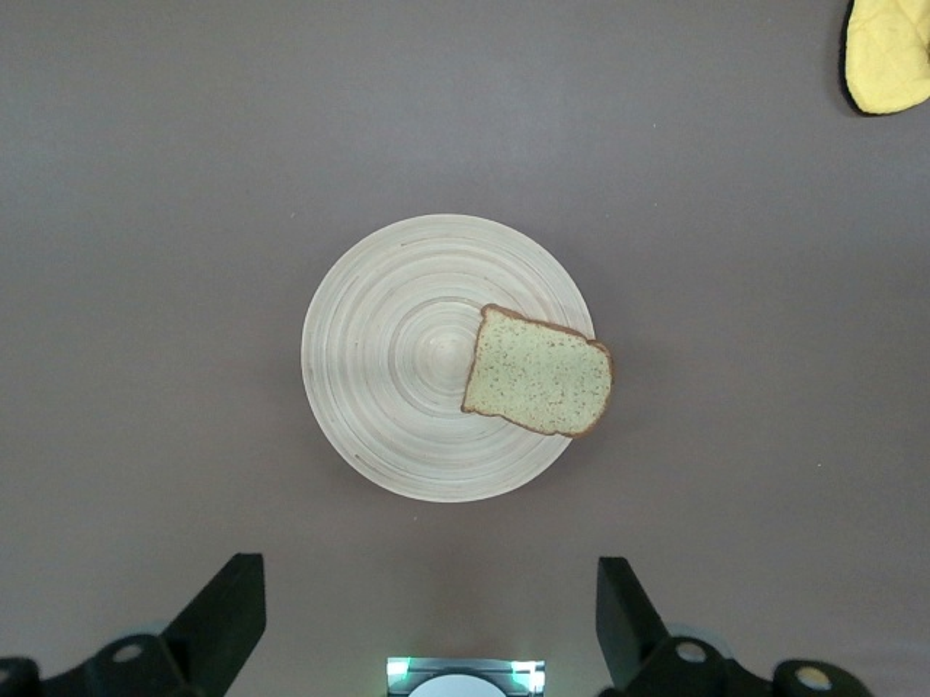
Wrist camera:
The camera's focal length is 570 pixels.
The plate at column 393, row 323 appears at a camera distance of 58.4 cm.
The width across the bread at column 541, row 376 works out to 13.8 cm.
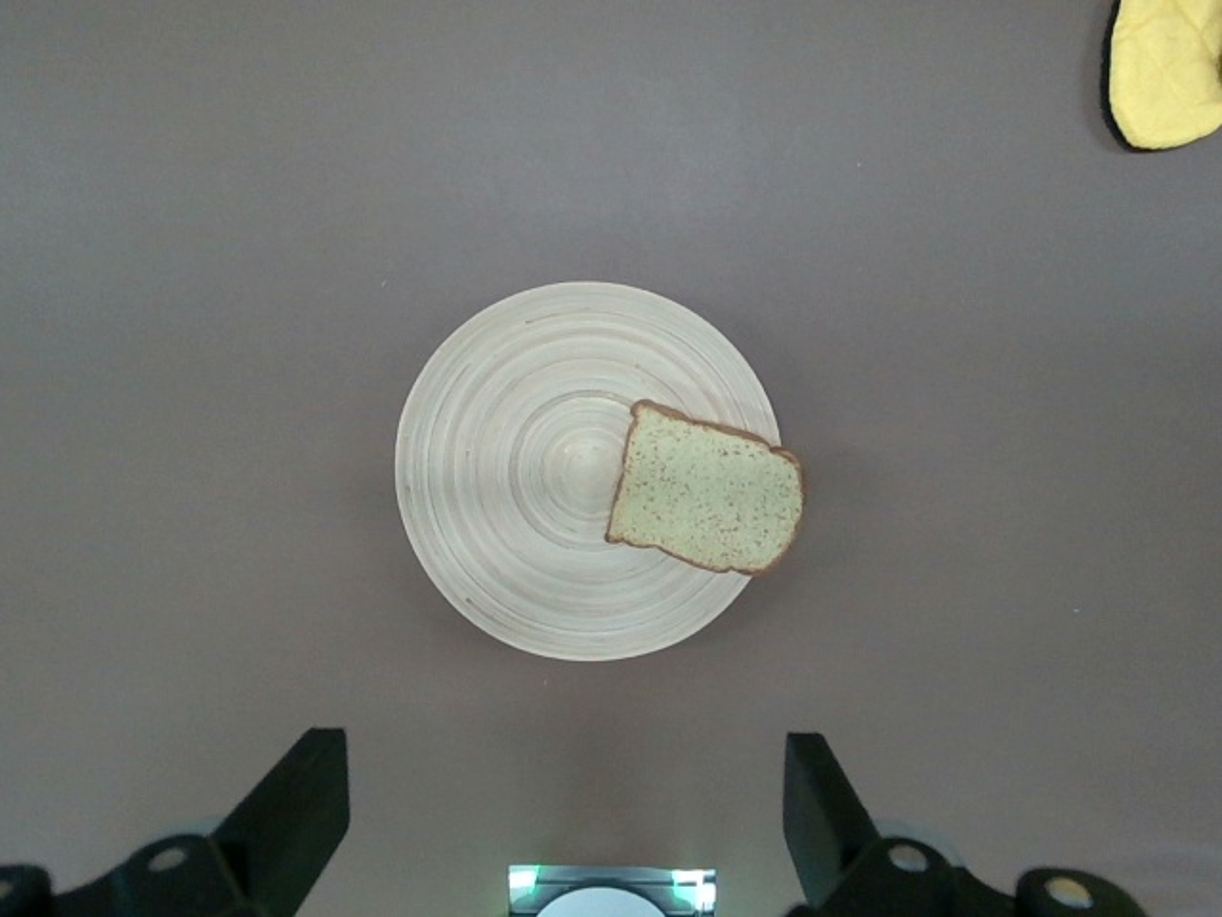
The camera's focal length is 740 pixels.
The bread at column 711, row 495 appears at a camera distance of 55.8 cm.
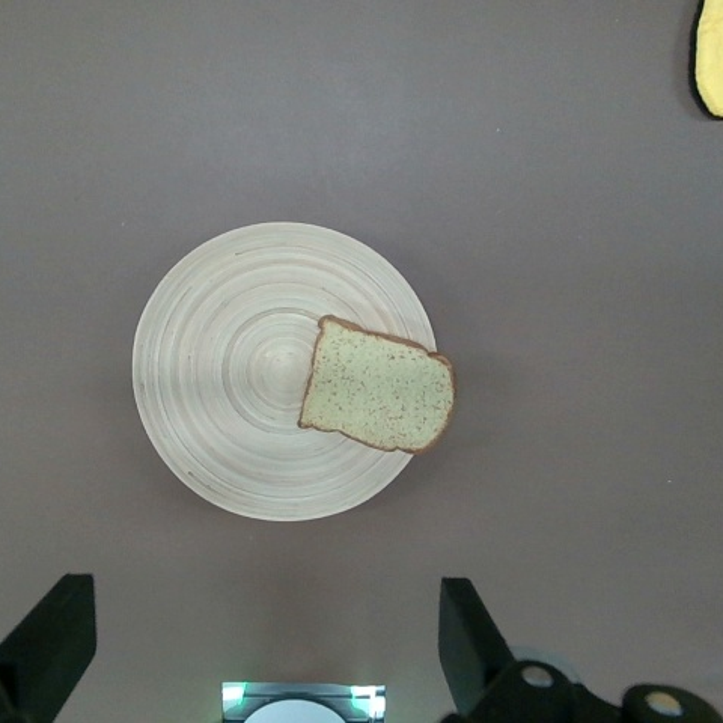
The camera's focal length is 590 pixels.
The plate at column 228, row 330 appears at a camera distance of 58.3 cm.
